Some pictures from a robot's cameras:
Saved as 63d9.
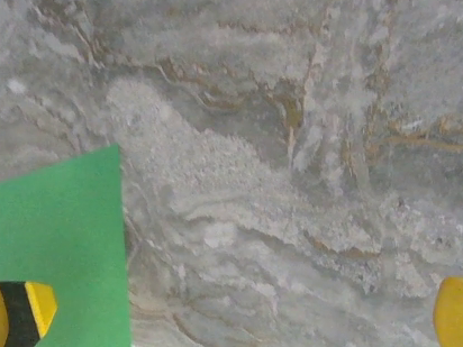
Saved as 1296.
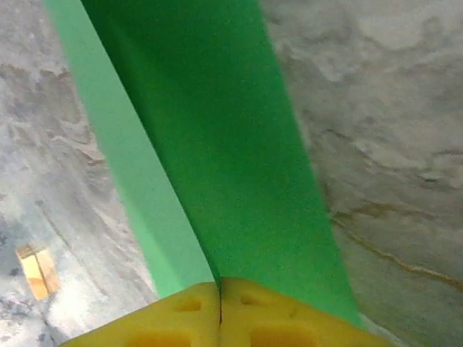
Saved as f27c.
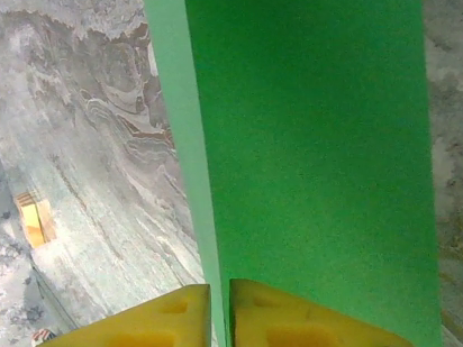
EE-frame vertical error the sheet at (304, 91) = 4.1cm up
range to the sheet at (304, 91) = 9.2cm
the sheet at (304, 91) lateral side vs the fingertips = right
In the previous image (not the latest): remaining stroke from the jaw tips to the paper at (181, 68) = 4.1cm
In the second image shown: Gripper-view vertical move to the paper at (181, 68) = up
